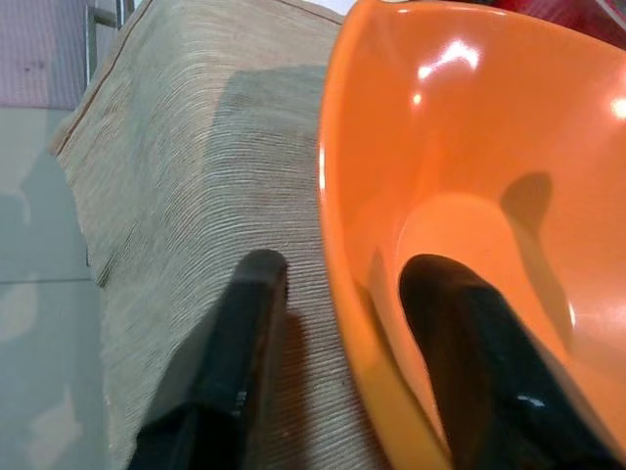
Input: In this picture, how far from the camera is the placemat at pixel (186,147)? (in centimetres) Round it. Digits only.
Output: 16
Input: Which is farther away in this picture, the orange bowl at pixel (489,176) or the spot at pixel (480,36)?
Output: orange bowl at pixel (489,176)
Input: Could you work out the distance between the orange bowl at pixel (489,176) and the placemat at pixel (186,147)? (in centimetres) Round it. Digits only.
Output: 14
Input: Looking at this photo, what's the depth of the spot at pixel (184,76)? (in centimetres) Round it. Digits only.
Output: 17
Input: Compute the depth of the spot at pixel (612,58) in camera coordinates. (in centimetres) Round it. Digits only.
Output: 17
Input: How far off is the spot at pixel (339,291) from whoever took this picture? (in centimetres) Round it. Digits only.
Output: 8
Input: What is the distance between the spot at pixel (339,291) and the spot at pixel (140,269), measured point to point? (in centimetres) Round it. Digits only.
Output: 12
